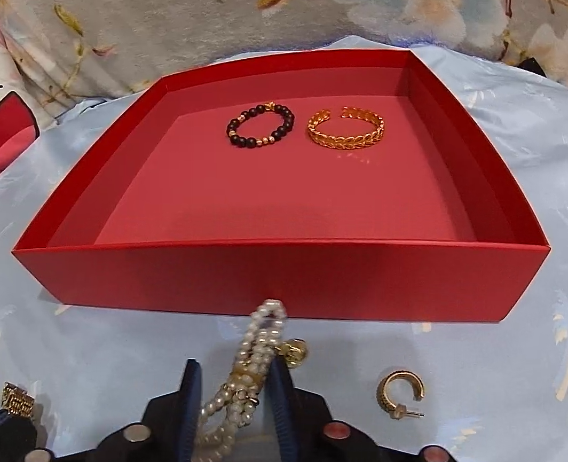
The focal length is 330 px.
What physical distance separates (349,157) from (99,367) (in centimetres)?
19.9

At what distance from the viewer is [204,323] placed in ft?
0.464

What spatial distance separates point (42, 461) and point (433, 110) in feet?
0.914

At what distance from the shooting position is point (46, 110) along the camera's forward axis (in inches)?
17.90

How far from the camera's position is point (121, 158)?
0.229 m

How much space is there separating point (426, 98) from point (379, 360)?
20.6 cm

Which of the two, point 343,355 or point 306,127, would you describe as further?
point 306,127

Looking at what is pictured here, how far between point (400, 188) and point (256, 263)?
0.120 m

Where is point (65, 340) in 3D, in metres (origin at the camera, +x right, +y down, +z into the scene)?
(-0.115, 0.055, 0.140)

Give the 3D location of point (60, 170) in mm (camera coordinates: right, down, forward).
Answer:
(-231, -75, 289)

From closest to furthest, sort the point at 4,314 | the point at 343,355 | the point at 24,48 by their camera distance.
the point at 343,355 → the point at 4,314 → the point at 24,48

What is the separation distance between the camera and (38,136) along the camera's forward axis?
0.382 metres

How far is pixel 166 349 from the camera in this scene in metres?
0.133

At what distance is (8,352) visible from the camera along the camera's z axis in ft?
0.445

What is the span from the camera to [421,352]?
120mm

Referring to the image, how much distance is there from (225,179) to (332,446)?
18.7 centimetres

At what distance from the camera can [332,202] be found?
0.629 feet

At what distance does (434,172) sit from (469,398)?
0.145 metres

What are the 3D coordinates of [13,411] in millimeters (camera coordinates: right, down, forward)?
(-116, 74, 90)

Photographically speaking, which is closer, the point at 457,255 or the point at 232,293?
the point at 457,255

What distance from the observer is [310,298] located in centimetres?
12.4

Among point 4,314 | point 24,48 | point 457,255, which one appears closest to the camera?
point 457,255

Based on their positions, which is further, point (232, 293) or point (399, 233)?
point (399, 233)
